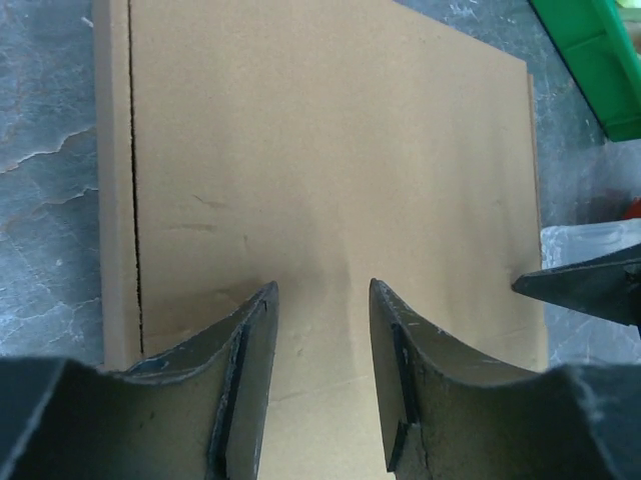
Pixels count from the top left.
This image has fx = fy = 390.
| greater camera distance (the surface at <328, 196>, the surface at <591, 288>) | the surface at <591, 288> |
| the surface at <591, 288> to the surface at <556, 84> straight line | 12 inches |
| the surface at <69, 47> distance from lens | 7 inches |
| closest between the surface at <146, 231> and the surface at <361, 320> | the surface at <146, 231> |
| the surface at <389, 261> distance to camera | 7 inches |
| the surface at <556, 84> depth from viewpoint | 17 inches |
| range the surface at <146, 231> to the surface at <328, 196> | 3 inches |
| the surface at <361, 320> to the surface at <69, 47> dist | 7 inches |
